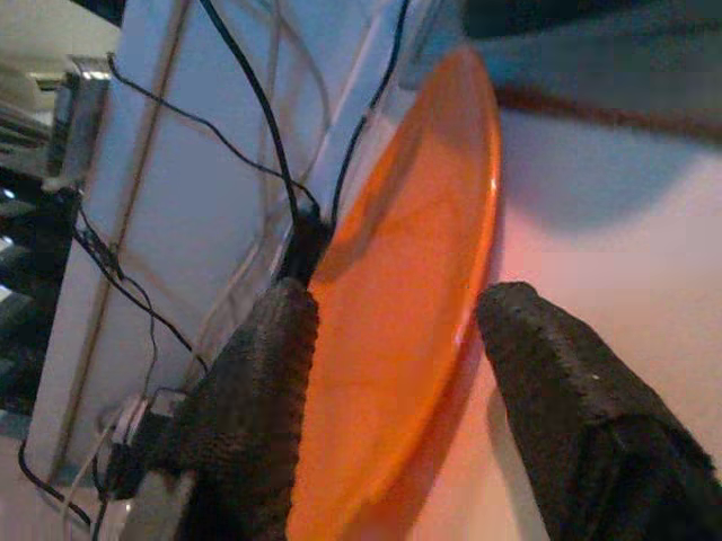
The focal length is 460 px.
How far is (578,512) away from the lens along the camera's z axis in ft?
0.214

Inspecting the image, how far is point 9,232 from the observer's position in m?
0.526

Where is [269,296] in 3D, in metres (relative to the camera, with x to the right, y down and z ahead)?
(-0.020, 0.005, 0.093)

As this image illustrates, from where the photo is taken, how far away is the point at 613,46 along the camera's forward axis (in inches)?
4.83

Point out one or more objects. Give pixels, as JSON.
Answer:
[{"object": "plate", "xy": [396, 258]}]

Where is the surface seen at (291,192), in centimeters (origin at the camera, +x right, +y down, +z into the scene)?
(-7.1, -7.3, 42.2)

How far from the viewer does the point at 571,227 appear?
0.114 metres

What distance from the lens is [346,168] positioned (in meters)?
0.442

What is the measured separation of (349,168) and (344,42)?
11.8 cm

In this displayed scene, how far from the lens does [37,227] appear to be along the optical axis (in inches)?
20.61

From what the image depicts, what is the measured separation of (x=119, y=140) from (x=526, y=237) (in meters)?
0.422

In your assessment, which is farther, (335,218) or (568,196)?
(335,218)

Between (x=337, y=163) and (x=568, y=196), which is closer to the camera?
(x=568, y=196)

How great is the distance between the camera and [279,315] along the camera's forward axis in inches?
3.31

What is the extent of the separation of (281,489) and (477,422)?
62 mm

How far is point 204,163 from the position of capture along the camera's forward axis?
445 millimetres

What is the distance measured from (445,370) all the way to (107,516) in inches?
19.70

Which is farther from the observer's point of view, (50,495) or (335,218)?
(50,495)
